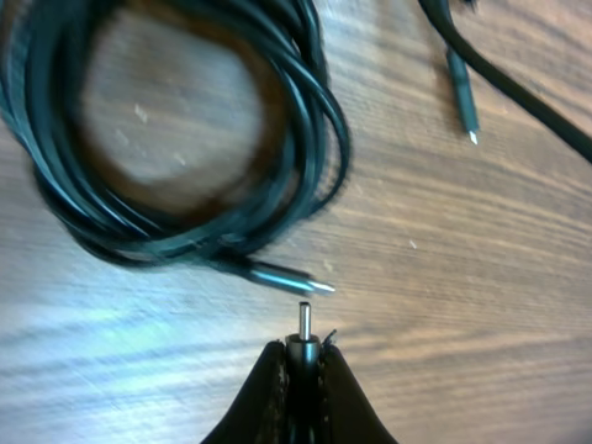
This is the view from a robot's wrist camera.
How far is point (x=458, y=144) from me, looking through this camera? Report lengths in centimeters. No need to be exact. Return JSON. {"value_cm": 17}
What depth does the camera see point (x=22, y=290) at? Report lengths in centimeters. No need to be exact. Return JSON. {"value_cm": 15}
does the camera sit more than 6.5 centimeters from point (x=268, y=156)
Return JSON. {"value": true}
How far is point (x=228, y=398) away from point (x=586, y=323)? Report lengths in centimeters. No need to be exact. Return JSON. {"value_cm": 23}
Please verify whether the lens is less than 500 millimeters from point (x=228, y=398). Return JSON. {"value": true}
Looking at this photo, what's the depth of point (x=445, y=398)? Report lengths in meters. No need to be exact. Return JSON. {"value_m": 0.24}
